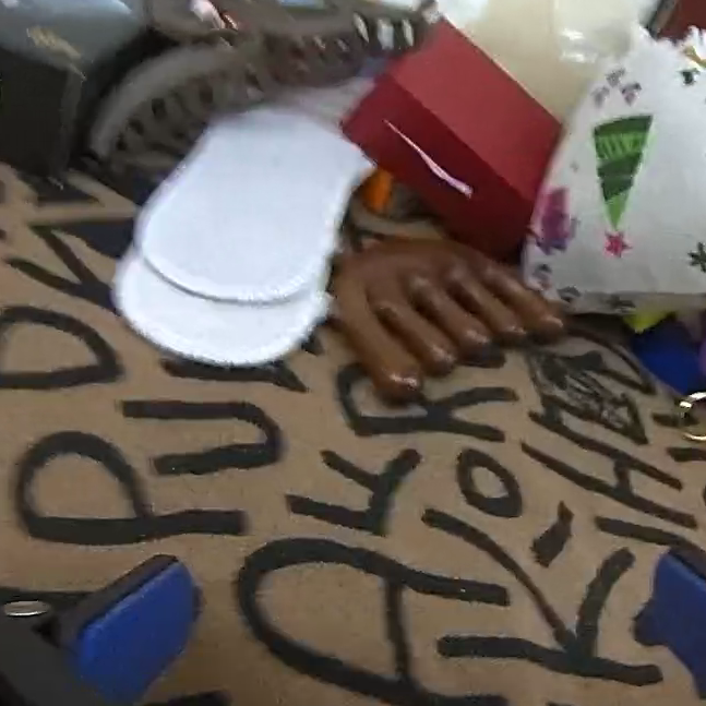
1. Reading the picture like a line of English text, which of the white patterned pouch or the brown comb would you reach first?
the brown comb
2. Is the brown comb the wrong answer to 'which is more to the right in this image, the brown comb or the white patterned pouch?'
yes
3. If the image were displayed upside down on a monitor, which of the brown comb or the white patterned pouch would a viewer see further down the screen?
the white patterned pouch
